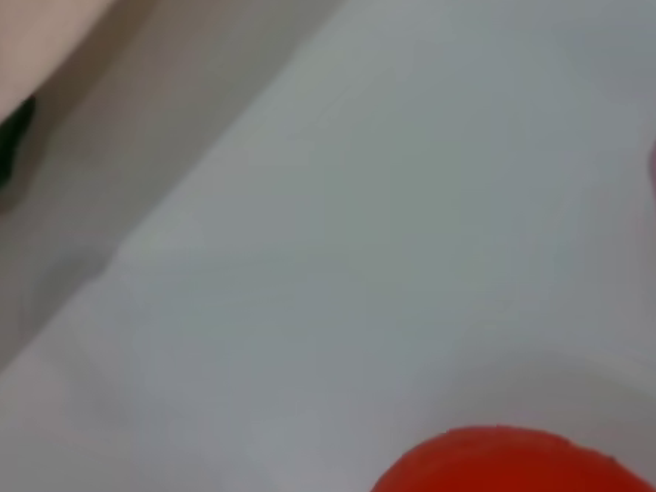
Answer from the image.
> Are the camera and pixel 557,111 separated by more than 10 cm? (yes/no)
yes
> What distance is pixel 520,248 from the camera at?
approximately 26.2 cm
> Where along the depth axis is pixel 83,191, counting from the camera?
approximately 30.1 cm
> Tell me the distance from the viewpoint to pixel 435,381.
approximately 25.1 cm
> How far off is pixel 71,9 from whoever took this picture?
approximately 26.8 cm
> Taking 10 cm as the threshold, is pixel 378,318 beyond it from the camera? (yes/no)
yes
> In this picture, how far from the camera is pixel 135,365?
approximately 27.0 cm
